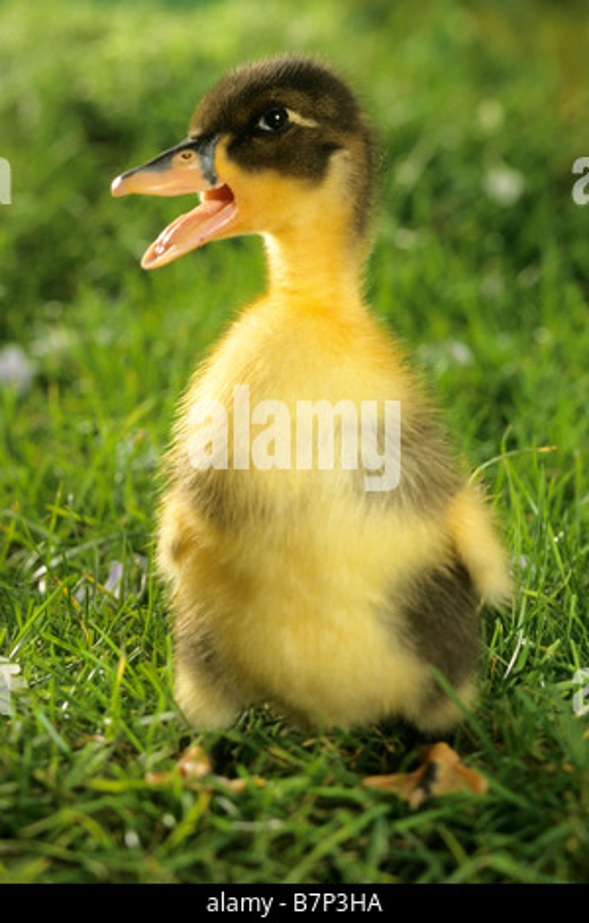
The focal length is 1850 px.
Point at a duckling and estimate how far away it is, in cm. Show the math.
Position in the image: (236, 444)
Edge pixels: (254, 67), (348, 721)
Size in pixels = sqrt((348 - 254)^2 + (721 - 67)^2) = 661 px
Real size ≈ 12.7 cm
Distance from the camera = focal length * real size / size in pixels = 1850 * 12.7 / 661 = 35.5 cm
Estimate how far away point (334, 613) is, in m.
0.346
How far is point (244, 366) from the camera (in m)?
0.351
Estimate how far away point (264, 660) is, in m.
0.353
